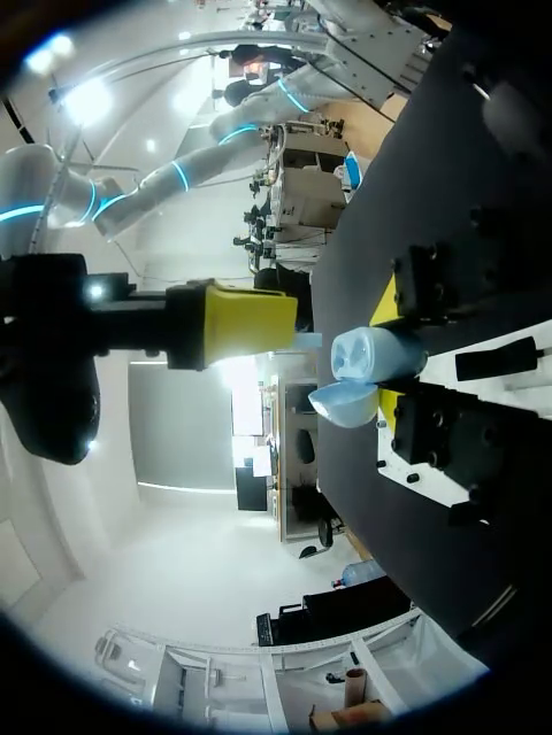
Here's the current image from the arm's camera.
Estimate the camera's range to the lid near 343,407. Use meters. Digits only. 0.10
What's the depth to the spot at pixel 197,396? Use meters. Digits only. 2.58
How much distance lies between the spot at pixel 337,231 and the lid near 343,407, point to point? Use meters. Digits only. 0.50
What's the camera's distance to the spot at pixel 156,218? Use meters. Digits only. 2.57
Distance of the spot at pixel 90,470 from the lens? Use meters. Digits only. 1.53
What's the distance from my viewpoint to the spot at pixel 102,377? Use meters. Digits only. 1.99
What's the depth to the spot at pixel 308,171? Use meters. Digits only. 1.48
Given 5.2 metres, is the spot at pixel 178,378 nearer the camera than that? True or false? True
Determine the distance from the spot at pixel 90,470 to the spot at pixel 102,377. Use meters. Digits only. 0.96
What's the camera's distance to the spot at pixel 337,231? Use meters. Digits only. 0.49
